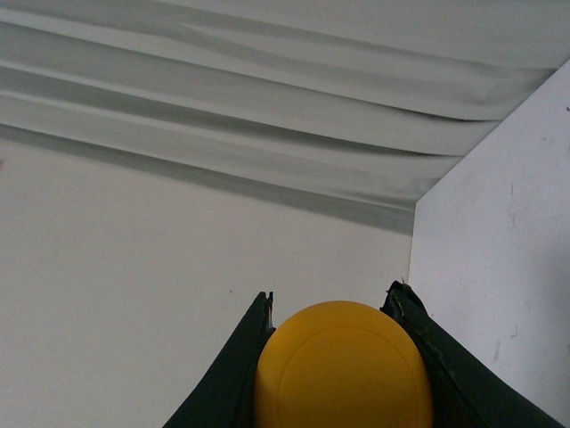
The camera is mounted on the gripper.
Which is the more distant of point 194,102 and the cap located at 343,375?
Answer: Point 194,102.
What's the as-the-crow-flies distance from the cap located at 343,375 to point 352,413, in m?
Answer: Approx. 0.007 m.
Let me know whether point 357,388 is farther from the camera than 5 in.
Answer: Nope.
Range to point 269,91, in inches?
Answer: Approx. 22.4 in.
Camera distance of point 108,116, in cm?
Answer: Approx. 72.2 cm.
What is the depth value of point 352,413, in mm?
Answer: Approx. 69 mm.
